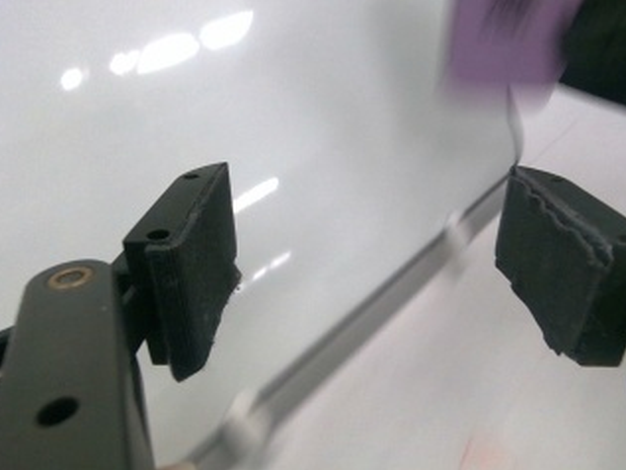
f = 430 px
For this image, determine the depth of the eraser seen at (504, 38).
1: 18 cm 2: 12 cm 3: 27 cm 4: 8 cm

1

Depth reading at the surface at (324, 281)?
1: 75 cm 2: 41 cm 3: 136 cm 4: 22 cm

4

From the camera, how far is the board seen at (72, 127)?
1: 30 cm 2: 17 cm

2

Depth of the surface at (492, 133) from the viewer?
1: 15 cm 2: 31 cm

2

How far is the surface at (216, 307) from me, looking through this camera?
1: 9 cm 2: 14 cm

1

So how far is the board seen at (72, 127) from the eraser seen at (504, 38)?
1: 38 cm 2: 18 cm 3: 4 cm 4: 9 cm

2

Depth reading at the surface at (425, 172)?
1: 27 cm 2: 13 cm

1

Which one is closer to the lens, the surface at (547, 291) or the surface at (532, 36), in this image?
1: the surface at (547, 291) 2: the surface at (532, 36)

1

